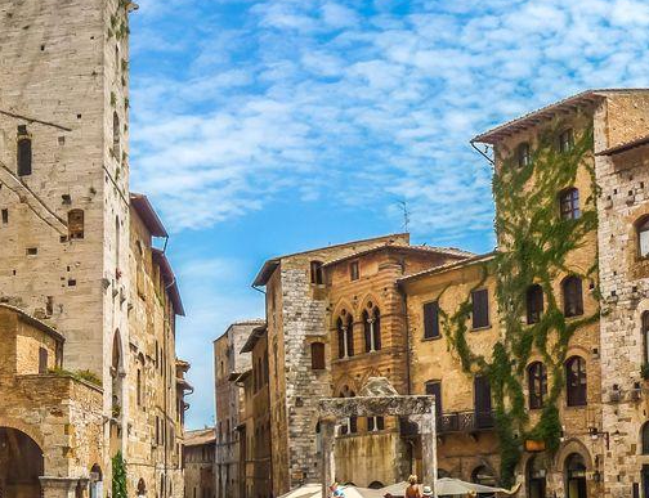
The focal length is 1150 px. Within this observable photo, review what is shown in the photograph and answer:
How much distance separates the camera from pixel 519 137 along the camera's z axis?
4909 cm

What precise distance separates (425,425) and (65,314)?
1433 centimetres

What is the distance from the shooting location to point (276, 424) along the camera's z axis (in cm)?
5860

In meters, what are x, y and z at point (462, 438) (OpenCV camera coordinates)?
(5.81, 7.96, 48.33)

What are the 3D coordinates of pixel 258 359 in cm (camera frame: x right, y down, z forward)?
(-392, 654, 6763)

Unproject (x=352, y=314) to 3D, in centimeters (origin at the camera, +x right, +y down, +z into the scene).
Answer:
(130, 311, 5441)

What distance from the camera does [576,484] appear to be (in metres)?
44.0

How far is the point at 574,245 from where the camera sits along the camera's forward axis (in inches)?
1780

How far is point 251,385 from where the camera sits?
72.1 meters

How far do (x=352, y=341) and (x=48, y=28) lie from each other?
21011 millimetres

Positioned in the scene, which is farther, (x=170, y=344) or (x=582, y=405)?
(x=170, y=344)

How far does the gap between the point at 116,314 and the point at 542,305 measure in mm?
16815

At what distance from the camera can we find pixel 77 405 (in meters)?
33.6

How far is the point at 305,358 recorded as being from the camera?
55.3 metres

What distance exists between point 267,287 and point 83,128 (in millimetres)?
23925

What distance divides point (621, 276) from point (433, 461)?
14680 mm

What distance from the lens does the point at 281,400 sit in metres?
56.5

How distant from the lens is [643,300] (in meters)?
42.2

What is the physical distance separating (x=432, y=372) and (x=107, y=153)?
17.9 meters

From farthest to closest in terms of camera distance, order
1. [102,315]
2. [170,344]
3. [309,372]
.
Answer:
[170,344], [309,372], [102,315]

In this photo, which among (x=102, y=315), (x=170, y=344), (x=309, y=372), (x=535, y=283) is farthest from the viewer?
(x=170, y=344)

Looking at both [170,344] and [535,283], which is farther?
[170,344]
